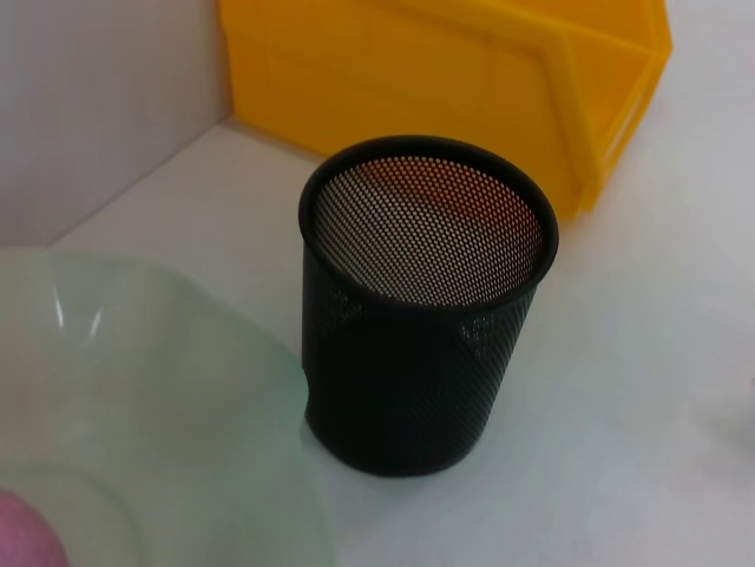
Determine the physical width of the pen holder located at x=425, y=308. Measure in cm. 7.5 cm
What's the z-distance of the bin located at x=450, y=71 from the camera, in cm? 32.1 cm
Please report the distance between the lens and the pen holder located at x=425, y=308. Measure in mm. 202 mm
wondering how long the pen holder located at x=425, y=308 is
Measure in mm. 125 mm
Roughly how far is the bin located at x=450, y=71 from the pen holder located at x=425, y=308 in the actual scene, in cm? 15.7 cm
